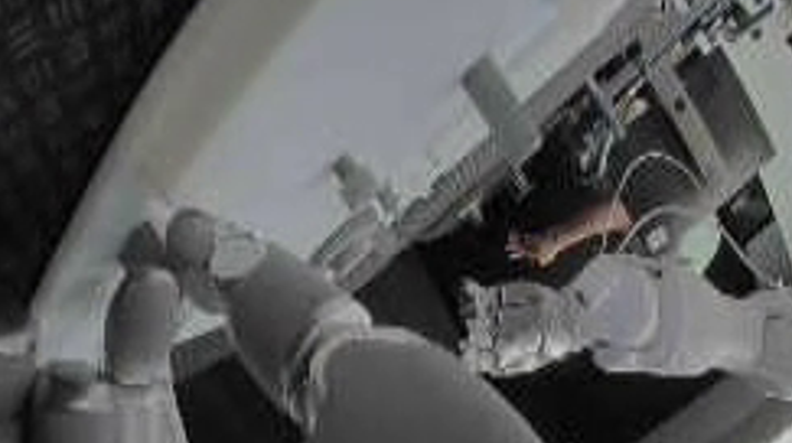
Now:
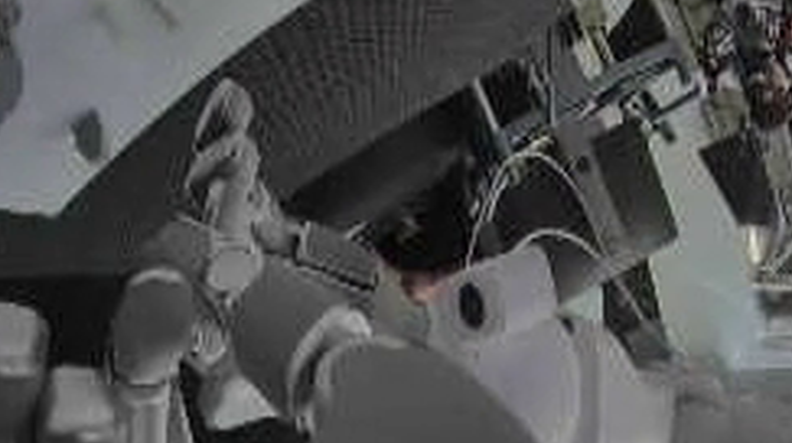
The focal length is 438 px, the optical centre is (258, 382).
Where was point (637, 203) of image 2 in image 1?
[734, 133]
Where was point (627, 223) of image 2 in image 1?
[727, 154]
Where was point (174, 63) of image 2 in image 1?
[427, 180]
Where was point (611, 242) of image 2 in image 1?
[714, 173]
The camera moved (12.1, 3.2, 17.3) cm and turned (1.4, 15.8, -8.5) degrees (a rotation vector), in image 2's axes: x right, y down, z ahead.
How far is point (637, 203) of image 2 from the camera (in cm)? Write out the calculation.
In image 1: (734, 133)
Lens distortion: too large to triangulate
Depth ≈ 84.2 cm
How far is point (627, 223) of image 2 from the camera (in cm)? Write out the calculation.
In image 1: (727, 154)
Lens distortion: too large to triangulate
Depth ≈ 86.0 cm
